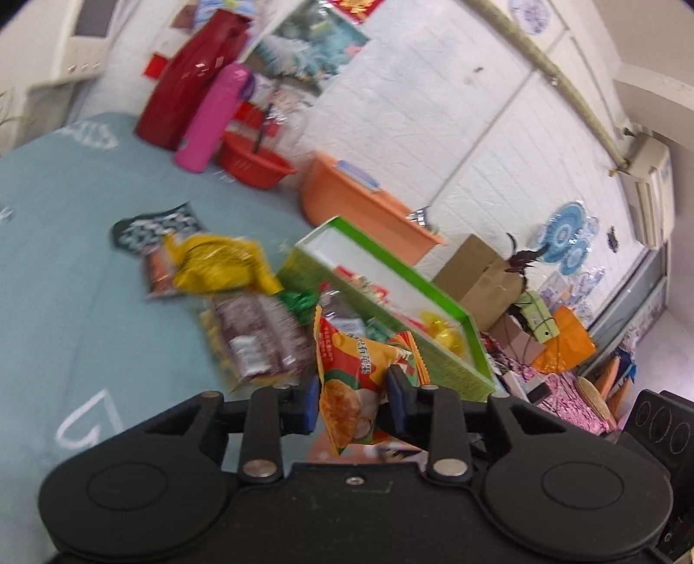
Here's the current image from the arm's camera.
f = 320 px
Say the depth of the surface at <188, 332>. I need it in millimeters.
About 224 millimeters from the camera.
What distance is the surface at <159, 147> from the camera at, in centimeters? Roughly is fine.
The camera is 46 centimeters from the surface at <159, 147>.
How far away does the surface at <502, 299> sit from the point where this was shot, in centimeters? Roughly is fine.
Roughly 101 centimeters from the viewpoint.
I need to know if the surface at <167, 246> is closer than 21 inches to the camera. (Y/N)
Y
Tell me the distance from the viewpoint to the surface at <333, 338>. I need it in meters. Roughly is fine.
Roughly 0.14 meters from the viewpoint.
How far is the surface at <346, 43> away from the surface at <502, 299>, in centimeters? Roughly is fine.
I'd say 89 centimeters.
